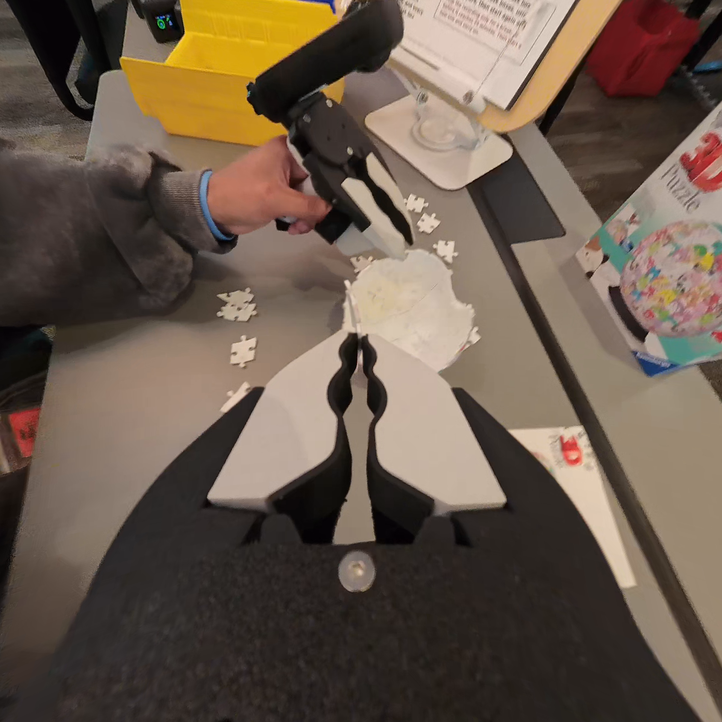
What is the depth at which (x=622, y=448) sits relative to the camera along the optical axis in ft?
1.095

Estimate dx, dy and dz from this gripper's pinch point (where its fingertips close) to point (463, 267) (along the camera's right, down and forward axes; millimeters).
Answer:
(143, -119, 279)

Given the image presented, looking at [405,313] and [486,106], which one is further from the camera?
[486,106]

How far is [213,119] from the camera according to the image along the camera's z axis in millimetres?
464

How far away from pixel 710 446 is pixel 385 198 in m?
0.448

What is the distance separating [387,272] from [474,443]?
252mm

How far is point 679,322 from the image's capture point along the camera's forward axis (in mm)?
325

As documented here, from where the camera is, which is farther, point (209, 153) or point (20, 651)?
point (209, 153)

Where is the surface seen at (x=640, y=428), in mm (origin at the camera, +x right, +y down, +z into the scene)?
(317, 77, 343)

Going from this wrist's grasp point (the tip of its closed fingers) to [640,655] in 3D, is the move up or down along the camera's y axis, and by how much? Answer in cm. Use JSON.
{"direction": "down", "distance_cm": 5.3}

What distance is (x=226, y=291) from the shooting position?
391 millimetres

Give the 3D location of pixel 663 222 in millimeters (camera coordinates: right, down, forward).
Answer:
(322, -148, 322)

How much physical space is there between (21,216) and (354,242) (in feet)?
0.969

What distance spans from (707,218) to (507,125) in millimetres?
220

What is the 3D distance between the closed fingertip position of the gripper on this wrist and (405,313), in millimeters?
157

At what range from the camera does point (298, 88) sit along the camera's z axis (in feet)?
0.731

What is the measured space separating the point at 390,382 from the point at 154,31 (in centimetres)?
94.9

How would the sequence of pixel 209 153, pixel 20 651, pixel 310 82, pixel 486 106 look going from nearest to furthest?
pixel 310 82
pixel 20 651
pixel 486 106
pixel 209 153

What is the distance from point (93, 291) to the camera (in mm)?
322

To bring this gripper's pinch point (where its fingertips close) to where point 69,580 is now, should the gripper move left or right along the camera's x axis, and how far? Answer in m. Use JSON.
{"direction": "left", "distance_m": 0.259}

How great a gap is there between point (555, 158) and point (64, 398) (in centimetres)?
78.3

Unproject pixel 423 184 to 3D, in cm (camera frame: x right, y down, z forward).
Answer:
(10.0, -28.0, 48.1)

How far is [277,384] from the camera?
0.095 m

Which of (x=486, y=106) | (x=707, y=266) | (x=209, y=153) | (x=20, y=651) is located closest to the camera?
(x=20, y=651)

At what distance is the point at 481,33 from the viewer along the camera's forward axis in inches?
13.17

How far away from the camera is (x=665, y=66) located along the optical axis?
66.58 inches

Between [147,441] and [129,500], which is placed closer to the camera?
[129,500]
